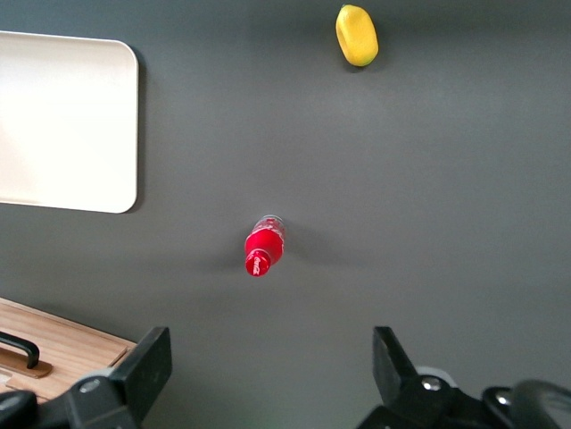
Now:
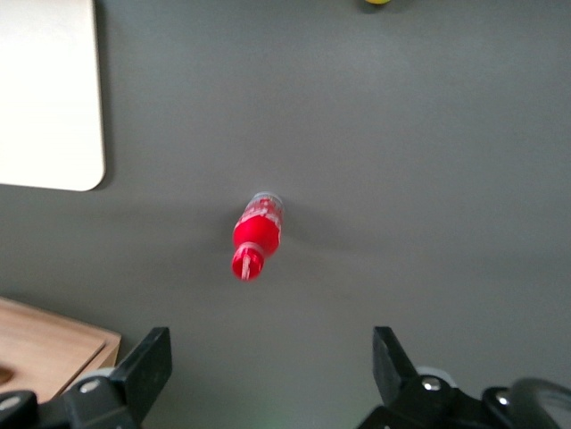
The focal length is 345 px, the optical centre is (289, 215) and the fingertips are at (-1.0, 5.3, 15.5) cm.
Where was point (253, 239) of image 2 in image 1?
[262, 247]
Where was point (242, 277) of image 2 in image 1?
[253, 273]
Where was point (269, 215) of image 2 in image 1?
[275, 230]
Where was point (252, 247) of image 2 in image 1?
[262, 250]
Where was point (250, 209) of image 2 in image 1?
[258, 226]
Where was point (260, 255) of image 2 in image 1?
[268, 258]
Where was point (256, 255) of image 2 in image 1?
[265, 258]
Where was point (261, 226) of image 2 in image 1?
[268, 237]
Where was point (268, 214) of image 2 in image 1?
[274, 229]
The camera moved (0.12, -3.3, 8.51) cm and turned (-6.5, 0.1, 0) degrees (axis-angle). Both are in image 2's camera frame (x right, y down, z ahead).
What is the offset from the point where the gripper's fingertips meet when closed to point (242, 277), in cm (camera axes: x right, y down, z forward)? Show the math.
Match in image 1: (253, 273)
Lens distortion: small
Without the rotation = (253, 273) rotated by (6.5, -0.1, 0) degrees = (253, 233)
Parallax in y = 233 − 277 = -44 px
Pixels from centre = 233 − 215 = 18 px
Depth = (focal length × move down − pixels from centre × move ahead) ÷ parallax = (345 × (-3.3) − 18 × 8.51) ÷ (-44) = (-1138.5 − 153.18) ÷ (-44) = -1291.68 ÷ (-44) = 29.4 cm
Right of the camera = (x − centre x) × depth ÷ focal length = (242 − 289) × 29.4 ÷ 345 = -4.0 cm
Down from the camera = (y − centre y) × depth ÷ focal length = (277 − 215) × 29.4 ÷ 345 = 5.3 cm
Offset = (right, down, depth) − fingertips = (-4.0, 5.3, 29.4) − (-1.0, 5.3, 15.5) = (-3.0, 0.0, 13.9) cm
Between the fingers? no
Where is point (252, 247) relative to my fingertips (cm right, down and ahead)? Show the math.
Match in image 1: (262, 250)
Lens distortion: small
Without the rotation = (262, 250) rotated by (6.5, -0.1, 0) degrees = (262, 211)
Parallax in y = 211 − 247 = -36 px
Pixels from centre = 211 − 215 = -4 px
Depth = (focal length × move down − pixels from centre × move ahead) ÷ parallax = (345 × (-3.3) − (-4) × 8.51) ÷ (-36) = (-1138.5 − (-34.04)) ÷ (-36) = -1104.46 ÷ (-36) = 30.7 cm
Right of the camera = (x − centre x) × depth ÷ focal length = (252 − 289) × 30.7 ÷ 345 = -3.3 cm
Down from the camera = (y − centre y) × depth ÷ focal length = (247 − 215) × 30.7 ÷ 345 = 2.8 cm
Offset = (right, down, depth) − fingertips = (-3.3, 2.8, 30.7) − (-1.0, 5.3, 15.5) = (-2.3, -2.5, 15.2) cm
Between the fingers? no
